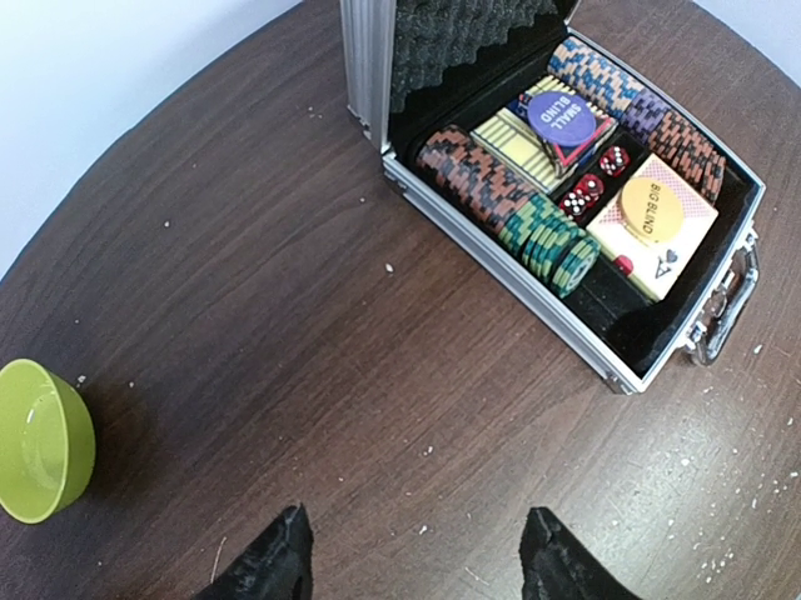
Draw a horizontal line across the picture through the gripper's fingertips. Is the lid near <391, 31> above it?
Yes.
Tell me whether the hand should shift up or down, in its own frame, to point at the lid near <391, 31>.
Up.
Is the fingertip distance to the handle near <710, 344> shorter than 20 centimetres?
No.
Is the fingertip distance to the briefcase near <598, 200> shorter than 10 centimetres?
No.
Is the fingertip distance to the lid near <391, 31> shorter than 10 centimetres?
No.
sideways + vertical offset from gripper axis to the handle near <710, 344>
19.8 centimetres to the right, 2.9 centimetres down.
